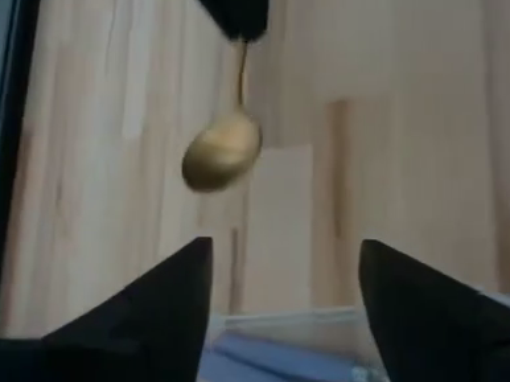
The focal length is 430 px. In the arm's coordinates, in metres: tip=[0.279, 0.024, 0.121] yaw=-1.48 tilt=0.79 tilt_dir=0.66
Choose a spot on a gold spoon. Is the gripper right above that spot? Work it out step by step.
Gold spoon: at (223, 150)
Spot straight below the gripper: (400, 289)
Gap right in the picture: about -0.046 m
Gap up in the picture: about 0.052 m
Picture right, in the arm's axes = (cos(yaw), sin(yaw)) = (cos(-1.48), sin(-1.48)) = (0.091, -0.996)
Picture up, in the arm's axes = (-sin(yaw), cos(yaw)) = (0.996, 0.091)
Move = gap right * picture right + gap up * picture up = -0.046 * (0.091, -0.996) + 0.052 * (0.996, 0.091) = (0.048, 0.051) m
Goal = tip + move = (0.279, 0.024) + (0.048, 0.051) = (0.327, 0.075) m
Length of the move = sqrt(0.048^2 + 0.051^2) = 0.070 m
Lined up (within 0.02 m)? 0.070 >= 0.02, so no
